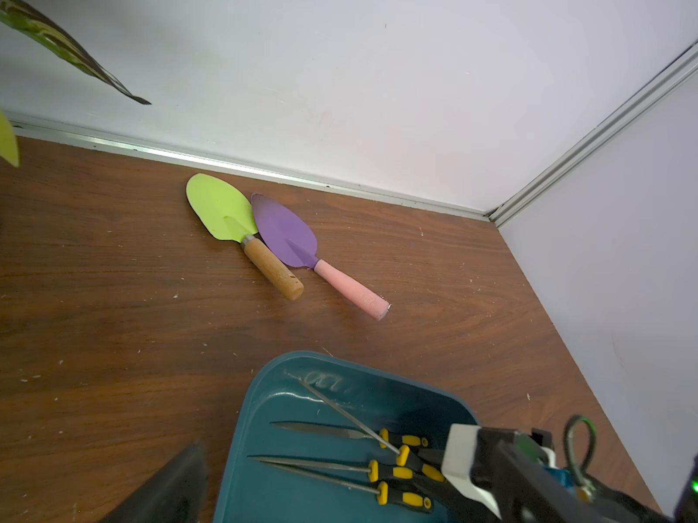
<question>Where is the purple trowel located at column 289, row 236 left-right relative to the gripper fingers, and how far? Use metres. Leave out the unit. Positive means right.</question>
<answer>-0.072</answer>
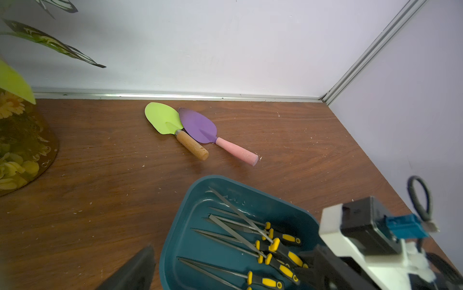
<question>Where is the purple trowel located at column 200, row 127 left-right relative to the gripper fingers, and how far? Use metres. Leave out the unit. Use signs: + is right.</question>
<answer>-0.074</answer>
